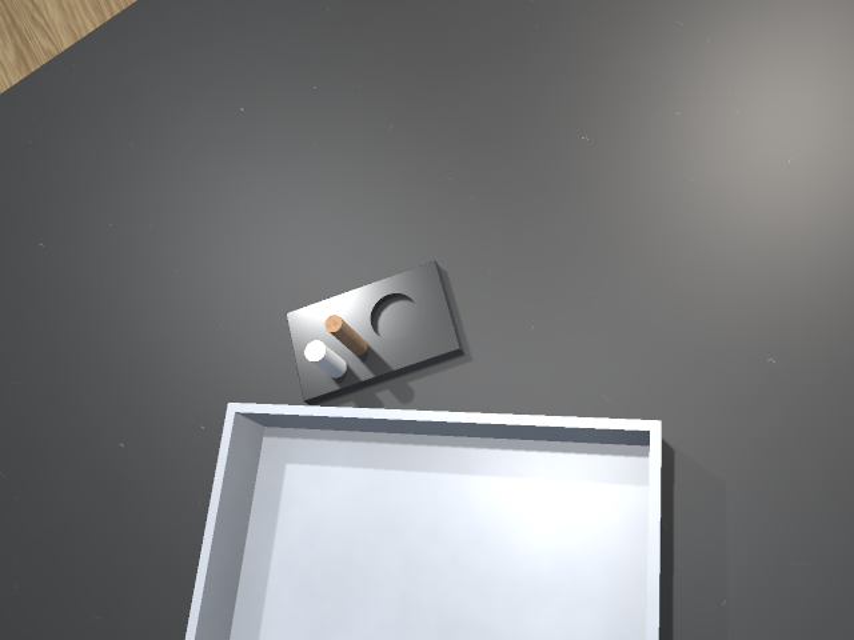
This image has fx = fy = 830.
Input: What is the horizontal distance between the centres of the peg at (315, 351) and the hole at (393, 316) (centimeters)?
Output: 5.6
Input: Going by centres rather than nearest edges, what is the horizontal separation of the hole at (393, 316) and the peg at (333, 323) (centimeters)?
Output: 3.4
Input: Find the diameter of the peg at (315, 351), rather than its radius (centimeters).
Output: 1.5
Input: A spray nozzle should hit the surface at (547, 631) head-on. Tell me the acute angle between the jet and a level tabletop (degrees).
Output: 90
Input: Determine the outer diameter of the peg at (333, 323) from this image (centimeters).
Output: 1.2
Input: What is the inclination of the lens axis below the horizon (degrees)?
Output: 65
